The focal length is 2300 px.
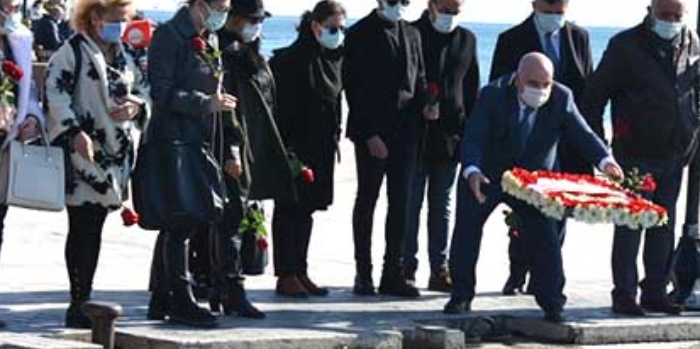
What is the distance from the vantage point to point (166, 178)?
11042 mm

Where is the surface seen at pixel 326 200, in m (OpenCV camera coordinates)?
(-0.13, 0.15, 13.03)

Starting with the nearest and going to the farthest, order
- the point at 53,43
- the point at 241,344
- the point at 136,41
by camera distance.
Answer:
the point at 241,344 < the point at 136,41 < the point at 53,43

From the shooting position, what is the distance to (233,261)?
38.5 feet

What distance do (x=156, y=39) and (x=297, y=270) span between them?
7.90 feet

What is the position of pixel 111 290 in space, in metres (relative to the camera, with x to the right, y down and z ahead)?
(-1.38, 0.67, 13.22)

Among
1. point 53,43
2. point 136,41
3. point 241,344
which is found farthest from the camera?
point 53,43

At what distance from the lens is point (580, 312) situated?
12453 mm

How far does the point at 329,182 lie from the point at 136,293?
4.17 feet

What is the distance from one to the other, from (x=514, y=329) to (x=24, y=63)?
281 cm

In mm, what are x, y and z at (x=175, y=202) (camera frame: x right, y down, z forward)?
(-837, 134, 11018)

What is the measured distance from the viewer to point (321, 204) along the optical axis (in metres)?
13.0

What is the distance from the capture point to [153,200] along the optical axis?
11048 mm

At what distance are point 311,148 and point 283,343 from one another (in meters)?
2.53

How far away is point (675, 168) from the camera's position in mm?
12708

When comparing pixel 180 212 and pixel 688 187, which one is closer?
pixel 180 212

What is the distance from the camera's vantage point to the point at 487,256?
16016 mm

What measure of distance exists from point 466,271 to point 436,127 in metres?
1.43

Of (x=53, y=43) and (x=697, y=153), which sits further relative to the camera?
(x=53, y=43)

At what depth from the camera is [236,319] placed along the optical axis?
11.5 meters

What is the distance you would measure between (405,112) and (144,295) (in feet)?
5.91

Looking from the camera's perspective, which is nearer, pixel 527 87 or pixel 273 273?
pixel 527 87

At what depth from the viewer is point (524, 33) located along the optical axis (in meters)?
13.1
